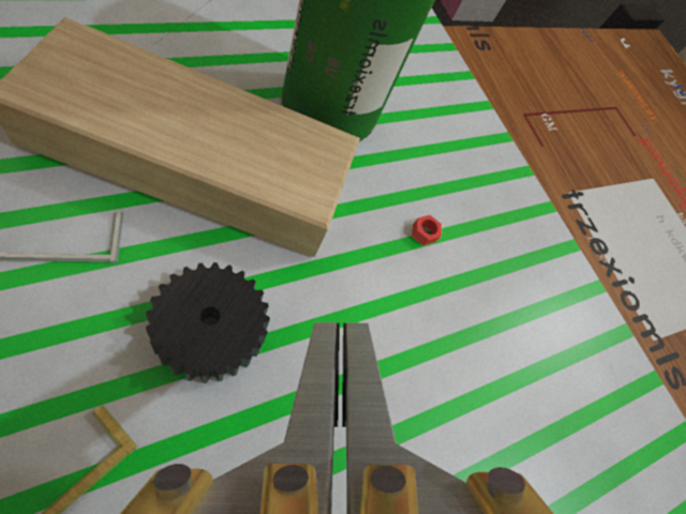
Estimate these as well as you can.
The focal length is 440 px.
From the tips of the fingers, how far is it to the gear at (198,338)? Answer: I estimate 7.1 cm.
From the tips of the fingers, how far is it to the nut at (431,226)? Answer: I estimate 12.7 cm.
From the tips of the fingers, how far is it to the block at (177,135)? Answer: I estimate 11.7 cm.
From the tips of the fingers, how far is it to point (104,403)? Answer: I estimate 9.8 cm.
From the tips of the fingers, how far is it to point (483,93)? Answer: I estimate 23.5 cm.
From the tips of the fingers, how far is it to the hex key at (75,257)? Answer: I estimate 12.2 cm.
